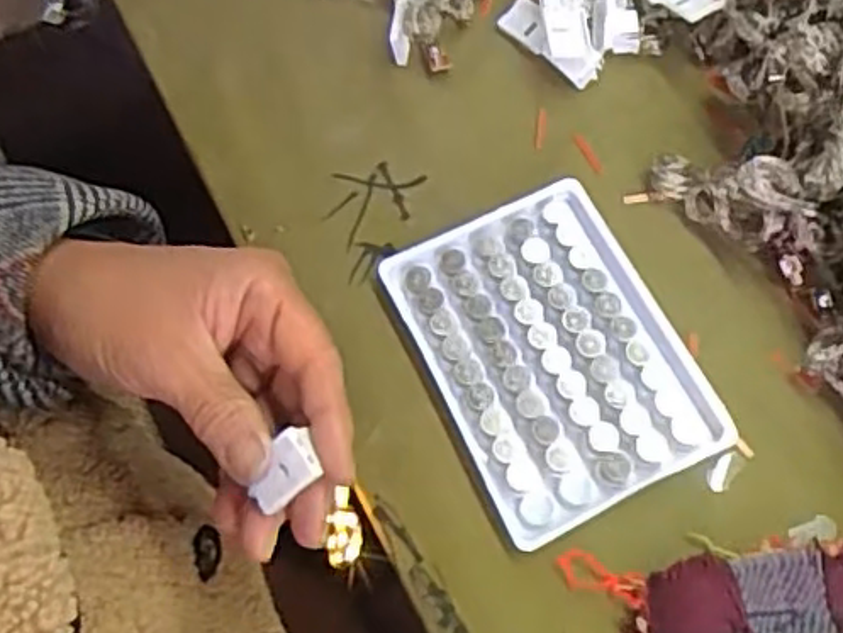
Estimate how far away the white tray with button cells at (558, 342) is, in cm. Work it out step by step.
Edges: (485, 213), (628, 499)
Real size ≈ 12.7 cm
Apparent size = √((628 - 485)² + (499 - 213)²) = 320 px
Focal length ≈ 980 px
Distance = focal length × real size / apparent size = 980 × 12.7 / 320 = 38.9 cm
